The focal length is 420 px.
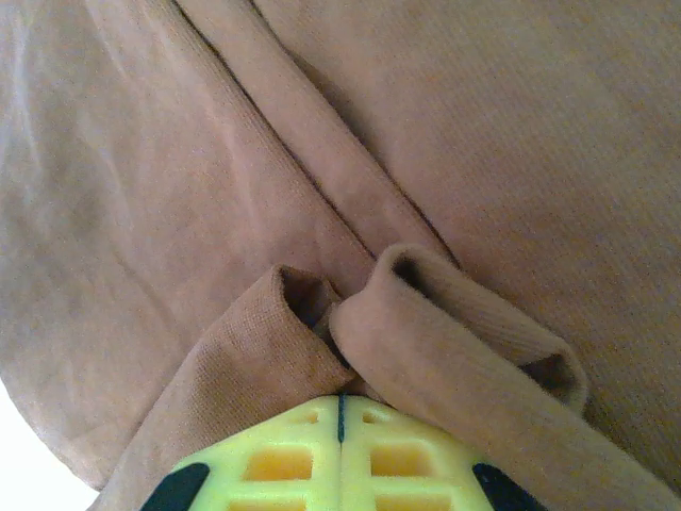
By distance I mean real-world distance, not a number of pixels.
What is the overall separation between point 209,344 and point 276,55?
0.074 meters

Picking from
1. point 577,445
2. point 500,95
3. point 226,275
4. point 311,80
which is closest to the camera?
point 577,445

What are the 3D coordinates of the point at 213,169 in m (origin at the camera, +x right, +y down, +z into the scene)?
(-0.039, -0.028, 0.128)

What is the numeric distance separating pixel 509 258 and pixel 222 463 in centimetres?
6.7

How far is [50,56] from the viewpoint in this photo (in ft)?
0.514

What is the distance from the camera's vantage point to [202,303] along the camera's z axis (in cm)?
13.8

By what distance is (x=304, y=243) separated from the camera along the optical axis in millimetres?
110

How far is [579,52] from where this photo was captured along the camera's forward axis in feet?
0.245

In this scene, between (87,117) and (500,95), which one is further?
(87,117)

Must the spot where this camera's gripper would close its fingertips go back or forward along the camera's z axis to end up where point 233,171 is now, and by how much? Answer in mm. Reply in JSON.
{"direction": "forward", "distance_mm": 29}

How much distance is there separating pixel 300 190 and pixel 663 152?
0.076 meters

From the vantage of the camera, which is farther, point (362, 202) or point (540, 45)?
point (362, 202)

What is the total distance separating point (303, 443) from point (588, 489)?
45 millimetres

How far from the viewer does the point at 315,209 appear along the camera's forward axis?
0.107 metres

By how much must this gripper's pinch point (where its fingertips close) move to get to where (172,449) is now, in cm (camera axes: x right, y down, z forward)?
(-4.4, 1.4, 1.5)

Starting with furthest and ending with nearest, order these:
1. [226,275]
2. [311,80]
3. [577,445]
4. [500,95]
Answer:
[226,275]
[311,80]
[500,95]
[577,445]

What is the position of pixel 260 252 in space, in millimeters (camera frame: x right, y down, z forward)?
(-23, -2, 121)

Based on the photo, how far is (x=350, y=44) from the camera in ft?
0.317

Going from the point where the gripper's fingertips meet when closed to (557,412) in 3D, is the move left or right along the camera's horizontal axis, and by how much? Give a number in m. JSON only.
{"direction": "right", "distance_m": 0.033}

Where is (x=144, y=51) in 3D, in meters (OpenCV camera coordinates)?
(-0.062, -0.066, 0.131)

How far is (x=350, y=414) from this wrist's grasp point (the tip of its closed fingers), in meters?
0.014

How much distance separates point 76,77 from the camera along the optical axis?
0.506ft

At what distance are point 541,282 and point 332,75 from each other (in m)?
0.067

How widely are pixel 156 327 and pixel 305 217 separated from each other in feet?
0.267

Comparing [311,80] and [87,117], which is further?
[87,117]

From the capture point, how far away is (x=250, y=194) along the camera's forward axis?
0.118 meters

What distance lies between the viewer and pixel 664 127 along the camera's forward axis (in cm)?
7.1
